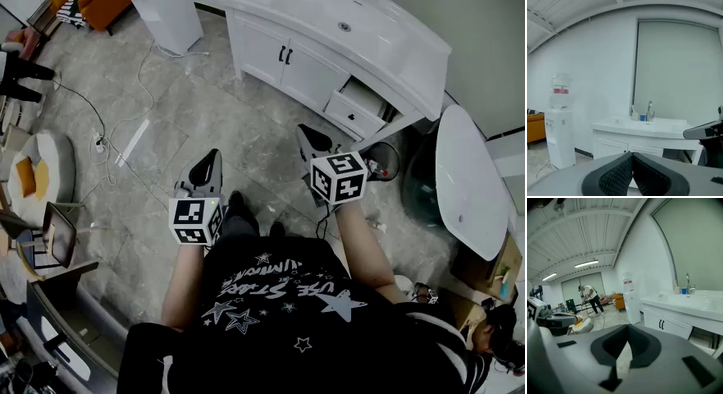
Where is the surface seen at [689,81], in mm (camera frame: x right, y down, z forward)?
(952, -266, 1140)

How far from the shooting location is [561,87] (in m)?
1.042

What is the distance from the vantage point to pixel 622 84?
1.263 m

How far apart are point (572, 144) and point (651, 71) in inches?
63.19

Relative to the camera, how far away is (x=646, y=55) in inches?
54.16

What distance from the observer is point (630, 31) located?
134.2 centimetres

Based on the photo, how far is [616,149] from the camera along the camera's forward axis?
0.707 metres

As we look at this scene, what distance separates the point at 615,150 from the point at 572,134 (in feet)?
2.587

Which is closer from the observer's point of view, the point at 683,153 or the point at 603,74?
the point at 683,153

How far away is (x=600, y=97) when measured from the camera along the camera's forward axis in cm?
134.3

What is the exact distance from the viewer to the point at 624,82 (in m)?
1.255

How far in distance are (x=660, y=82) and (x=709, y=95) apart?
2.687 feet

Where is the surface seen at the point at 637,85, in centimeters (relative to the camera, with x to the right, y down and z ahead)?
(18.3, -18.7, 135.4)

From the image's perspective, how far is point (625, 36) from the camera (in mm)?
1351

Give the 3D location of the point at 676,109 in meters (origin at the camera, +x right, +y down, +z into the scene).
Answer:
(0.736, 0.154, 1.158)

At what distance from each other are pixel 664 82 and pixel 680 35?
938 millimetres

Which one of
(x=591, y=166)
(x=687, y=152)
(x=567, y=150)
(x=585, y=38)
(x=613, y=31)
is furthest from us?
(x=585, y=38)

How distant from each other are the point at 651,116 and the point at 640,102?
313mm

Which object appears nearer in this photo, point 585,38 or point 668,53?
point 668,53

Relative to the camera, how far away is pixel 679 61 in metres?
1.215

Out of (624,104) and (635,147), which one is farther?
(624,104)

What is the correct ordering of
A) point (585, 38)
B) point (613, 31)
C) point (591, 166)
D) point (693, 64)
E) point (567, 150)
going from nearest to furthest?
point (591, 166) → point (567, 150) → point (693, 64) → point (613, 31) → point (585, 38)

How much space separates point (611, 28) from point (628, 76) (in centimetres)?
106.3
